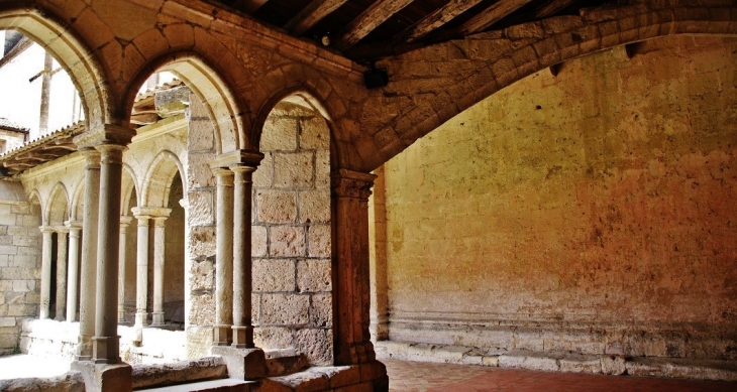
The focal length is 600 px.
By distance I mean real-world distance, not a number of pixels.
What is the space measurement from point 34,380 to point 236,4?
252cm

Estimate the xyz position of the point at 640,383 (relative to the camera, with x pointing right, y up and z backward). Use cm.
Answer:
(234, -161, -517)

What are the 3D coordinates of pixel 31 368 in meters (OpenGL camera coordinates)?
(-4.35, -2.23, -7.78)

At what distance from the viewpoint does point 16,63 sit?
13008 mm

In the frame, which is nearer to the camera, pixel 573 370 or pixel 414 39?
pixel 414 39

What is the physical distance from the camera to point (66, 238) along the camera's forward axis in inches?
395

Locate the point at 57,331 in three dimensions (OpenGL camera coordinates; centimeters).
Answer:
(-458, -199, -886)

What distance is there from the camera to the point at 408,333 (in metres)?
7.52

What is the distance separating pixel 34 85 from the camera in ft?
41.3

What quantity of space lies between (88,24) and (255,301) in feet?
7.11

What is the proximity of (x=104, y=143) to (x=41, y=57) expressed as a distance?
1101cm

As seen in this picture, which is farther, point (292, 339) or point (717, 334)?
point (717, 334)

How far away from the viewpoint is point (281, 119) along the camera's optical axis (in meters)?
4.60

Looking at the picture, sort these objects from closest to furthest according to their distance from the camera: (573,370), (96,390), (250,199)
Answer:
(96,390)
(250,199)
(573,370)

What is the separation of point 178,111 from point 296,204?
1.93m

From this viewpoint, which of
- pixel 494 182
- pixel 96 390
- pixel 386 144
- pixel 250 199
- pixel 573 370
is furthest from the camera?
pixel 494 182

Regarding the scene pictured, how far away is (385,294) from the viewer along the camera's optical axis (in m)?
7.86

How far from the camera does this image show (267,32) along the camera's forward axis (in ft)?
13.5

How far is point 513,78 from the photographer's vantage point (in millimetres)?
4582

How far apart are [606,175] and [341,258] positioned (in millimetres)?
3202

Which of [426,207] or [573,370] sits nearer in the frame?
[573,370]

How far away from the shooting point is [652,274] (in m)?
5.83

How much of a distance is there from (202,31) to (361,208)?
1.80 m
